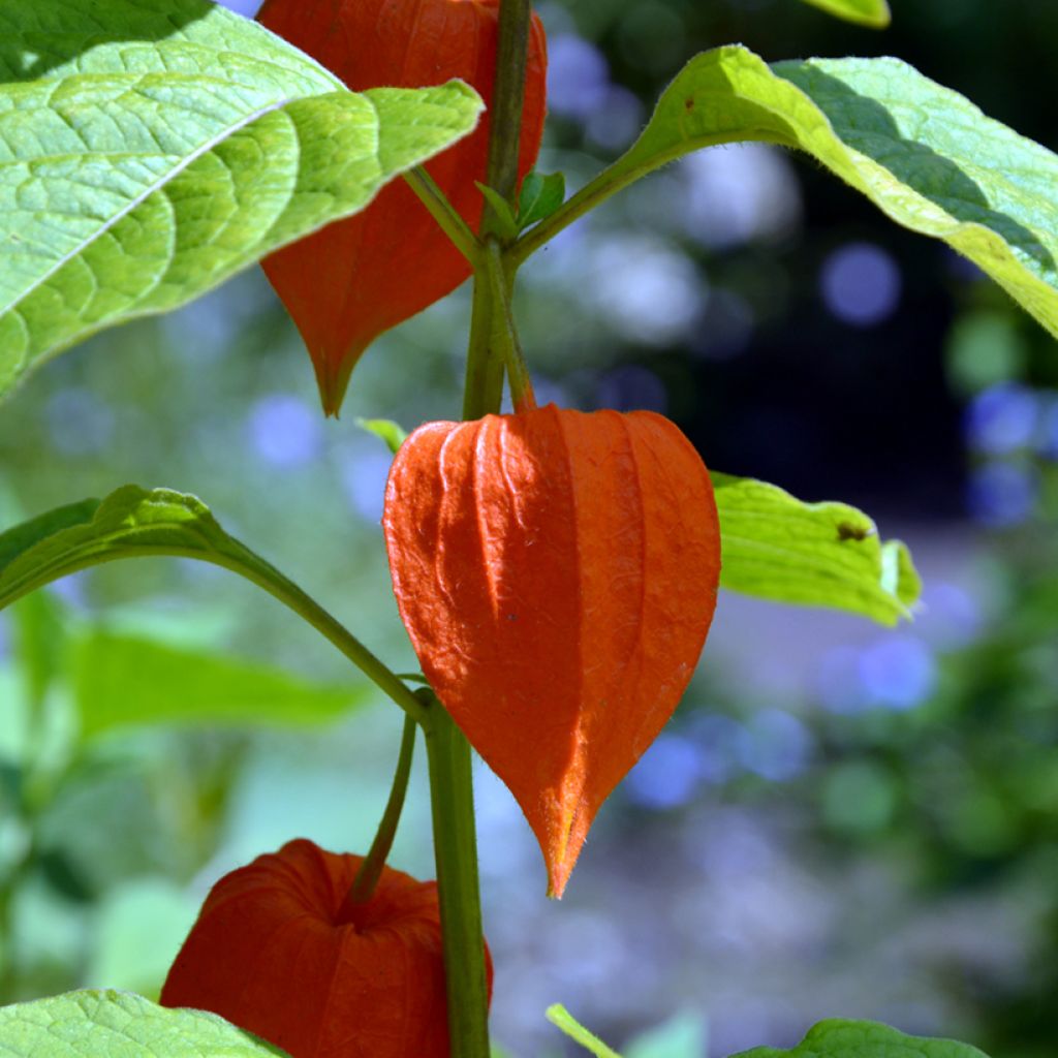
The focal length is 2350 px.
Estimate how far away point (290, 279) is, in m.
0.314
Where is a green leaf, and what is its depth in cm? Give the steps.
Position in the image: (190, 687)
Endpoints: (72, 676), (360, 704)
Span in pixels = sqrt((360 - 72)^2 + (704 - 676)^2) = 289 px
Physical span: about 6.0 cm
Distance = focal length * physical span / span in pixels = 2350 * 6.0 / 289 = 48.8 cm
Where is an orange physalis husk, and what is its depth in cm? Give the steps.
Position in the image: (557, 596)
Endpoints: (539, 409), (561, 892)
Span in pixels = sqrt((561 - 539)^2 + (892 - 409)^2) = 484 px
Physical span: about 5.7 cm
Distance = focal length * physical span / span in pixels = 2350 * 5.7 / 484 = 27.7 cm
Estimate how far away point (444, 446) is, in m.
0.281
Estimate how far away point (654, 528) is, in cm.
27.6
